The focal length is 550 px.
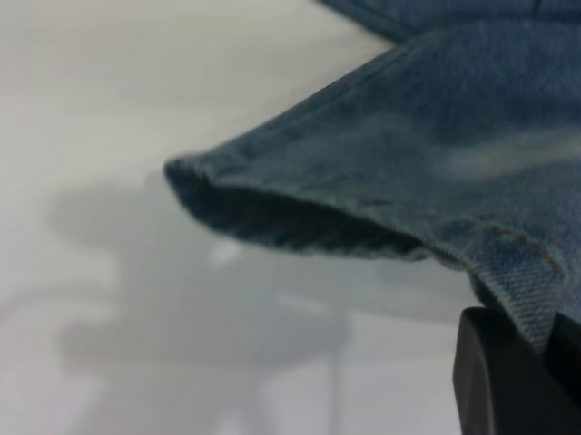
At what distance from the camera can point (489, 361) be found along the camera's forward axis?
0.335ft

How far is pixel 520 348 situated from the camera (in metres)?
0.107

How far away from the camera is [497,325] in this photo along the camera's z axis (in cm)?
11.6

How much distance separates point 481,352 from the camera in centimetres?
10.6

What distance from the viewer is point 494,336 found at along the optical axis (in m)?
0.111

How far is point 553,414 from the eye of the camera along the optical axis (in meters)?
0.086

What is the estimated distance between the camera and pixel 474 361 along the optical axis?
0.112 metres

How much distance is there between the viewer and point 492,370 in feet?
0.325
